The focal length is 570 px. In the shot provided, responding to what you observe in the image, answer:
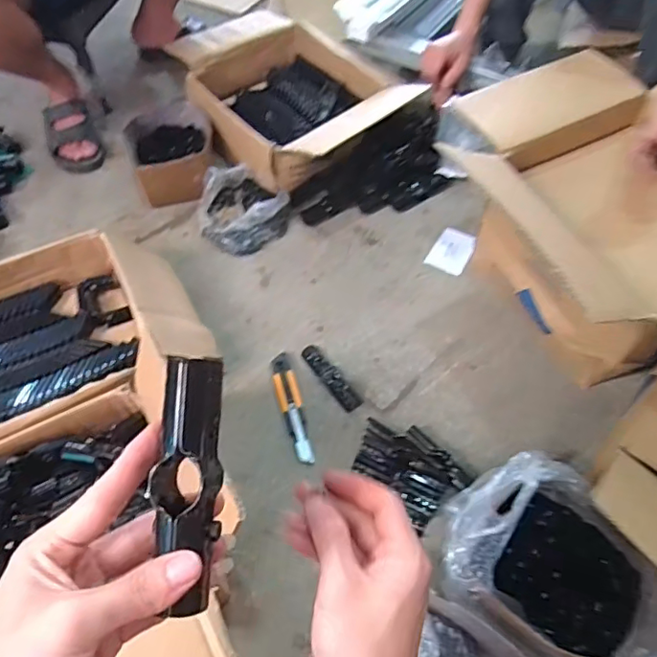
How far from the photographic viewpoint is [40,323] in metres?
0.922

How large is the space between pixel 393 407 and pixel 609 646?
1.305 feet

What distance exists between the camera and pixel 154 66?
4.572ft

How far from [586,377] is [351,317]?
37.9 centimetres

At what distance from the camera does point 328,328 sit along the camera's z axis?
0.955m

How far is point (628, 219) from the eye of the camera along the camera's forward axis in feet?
2.558

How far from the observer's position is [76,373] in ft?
2.836

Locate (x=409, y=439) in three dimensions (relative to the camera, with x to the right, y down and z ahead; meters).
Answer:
(0.116, 0.159, 0.815)

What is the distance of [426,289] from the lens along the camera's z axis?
1.005m

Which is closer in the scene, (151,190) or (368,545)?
(368,545)

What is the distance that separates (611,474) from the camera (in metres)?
0.627

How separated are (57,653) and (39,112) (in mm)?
1310

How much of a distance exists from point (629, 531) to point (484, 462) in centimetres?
25.2

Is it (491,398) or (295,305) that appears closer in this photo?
(491,398)

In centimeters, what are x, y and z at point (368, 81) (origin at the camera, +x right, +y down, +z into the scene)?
(8.6, -53.5, 122.8)

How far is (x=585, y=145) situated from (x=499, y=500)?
1.772ft

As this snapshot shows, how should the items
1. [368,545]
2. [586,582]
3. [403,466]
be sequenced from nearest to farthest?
[368,545] < [586,582] < [403,466]

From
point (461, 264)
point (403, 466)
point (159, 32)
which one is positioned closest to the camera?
point (403, 466)

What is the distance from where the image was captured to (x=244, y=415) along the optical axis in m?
0.864

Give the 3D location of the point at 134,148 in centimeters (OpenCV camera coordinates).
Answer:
(-39.5, -36.6, 115.5)

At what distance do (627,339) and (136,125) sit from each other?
1011 mm

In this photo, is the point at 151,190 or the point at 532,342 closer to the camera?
the point at 532,342

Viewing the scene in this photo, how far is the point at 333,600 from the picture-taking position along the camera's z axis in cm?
33.4
